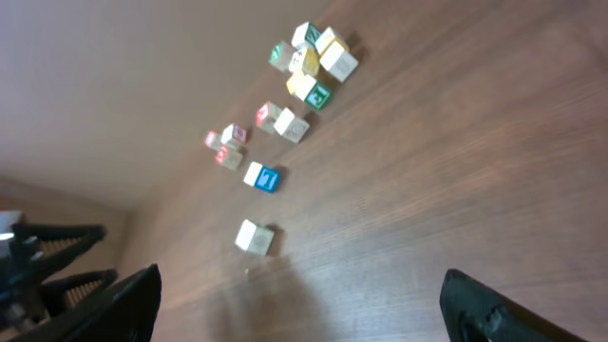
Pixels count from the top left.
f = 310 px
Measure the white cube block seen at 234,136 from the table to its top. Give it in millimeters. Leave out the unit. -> 30
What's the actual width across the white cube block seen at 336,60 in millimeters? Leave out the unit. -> 41
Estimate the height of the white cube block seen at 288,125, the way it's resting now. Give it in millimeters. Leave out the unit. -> 31
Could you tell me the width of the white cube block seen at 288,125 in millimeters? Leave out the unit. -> 38
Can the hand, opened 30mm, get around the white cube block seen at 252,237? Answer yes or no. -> no
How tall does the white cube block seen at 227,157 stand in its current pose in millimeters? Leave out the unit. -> 31
